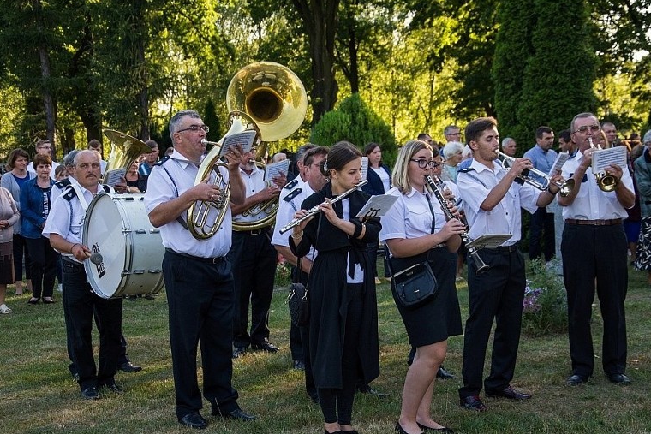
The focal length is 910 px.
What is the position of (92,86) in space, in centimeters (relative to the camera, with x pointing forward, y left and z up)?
(3234, 829, 464)

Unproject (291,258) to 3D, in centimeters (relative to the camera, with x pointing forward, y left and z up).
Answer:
(736, 27, -33)

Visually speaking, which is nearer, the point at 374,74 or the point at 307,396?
the point at 307,396

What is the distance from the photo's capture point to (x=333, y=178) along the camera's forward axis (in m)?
5.93

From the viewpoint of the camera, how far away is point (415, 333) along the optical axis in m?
5.88

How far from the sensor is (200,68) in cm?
4074

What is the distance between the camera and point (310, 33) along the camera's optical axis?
2922 cm

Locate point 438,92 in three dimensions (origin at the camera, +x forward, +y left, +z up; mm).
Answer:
(45452, -5624, 6245)

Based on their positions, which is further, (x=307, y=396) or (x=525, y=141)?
(x=525, y=141)

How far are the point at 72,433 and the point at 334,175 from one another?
265 cm

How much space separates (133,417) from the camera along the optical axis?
22.6ft

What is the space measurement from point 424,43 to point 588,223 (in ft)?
117

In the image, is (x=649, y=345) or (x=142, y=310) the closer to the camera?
(x=649, y=345)

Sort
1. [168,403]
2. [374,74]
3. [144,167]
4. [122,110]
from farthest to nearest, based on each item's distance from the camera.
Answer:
[374,74]
[122,110]
[144,167]
[168,403]

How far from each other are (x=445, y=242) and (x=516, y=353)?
1.50 m

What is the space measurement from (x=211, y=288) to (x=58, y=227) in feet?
6.06

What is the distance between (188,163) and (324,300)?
5.15 ft

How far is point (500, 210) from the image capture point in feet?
22.5

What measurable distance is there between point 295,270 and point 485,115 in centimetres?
2964

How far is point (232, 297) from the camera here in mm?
6793

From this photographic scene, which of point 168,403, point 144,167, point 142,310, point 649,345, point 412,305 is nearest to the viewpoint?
point 412,305

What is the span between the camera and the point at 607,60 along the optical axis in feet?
91.3

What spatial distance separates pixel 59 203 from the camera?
303 inches
